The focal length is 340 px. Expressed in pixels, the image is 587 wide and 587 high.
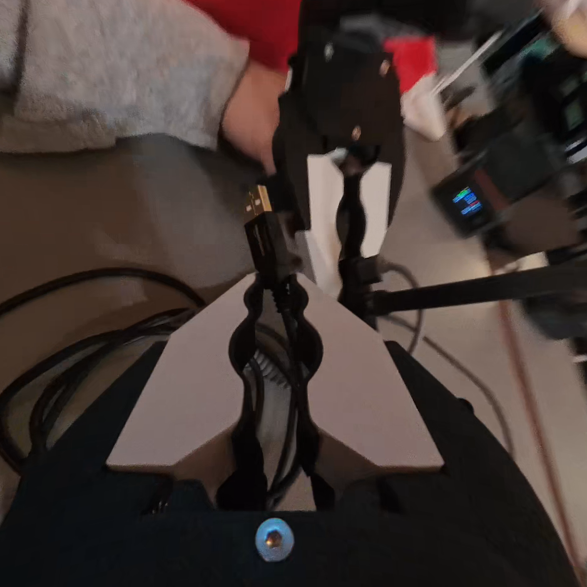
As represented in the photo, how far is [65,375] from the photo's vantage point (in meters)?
0.161

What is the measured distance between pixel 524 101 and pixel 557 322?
365 millimetres

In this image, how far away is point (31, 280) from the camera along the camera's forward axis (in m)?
0.173

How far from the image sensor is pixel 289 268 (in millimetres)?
141

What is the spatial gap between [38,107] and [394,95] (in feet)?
0.641

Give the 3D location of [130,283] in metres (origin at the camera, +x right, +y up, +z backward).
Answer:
(-0.101, 0.006, -0.201)

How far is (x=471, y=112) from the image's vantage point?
592 millimetres

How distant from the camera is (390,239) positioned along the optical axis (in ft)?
1.173

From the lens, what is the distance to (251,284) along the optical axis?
4.86 inches

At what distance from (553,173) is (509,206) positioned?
0.165 m

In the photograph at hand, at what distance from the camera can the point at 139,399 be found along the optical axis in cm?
7.5

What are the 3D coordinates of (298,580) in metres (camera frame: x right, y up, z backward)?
(0.000, -0.040, -0.044)

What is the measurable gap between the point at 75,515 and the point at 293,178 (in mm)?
170

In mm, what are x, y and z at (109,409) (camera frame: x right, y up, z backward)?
(-42, -26, -73)

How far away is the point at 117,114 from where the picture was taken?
196 millimetres

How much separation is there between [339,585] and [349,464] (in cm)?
2.3

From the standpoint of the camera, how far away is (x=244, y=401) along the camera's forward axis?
0.248 ft
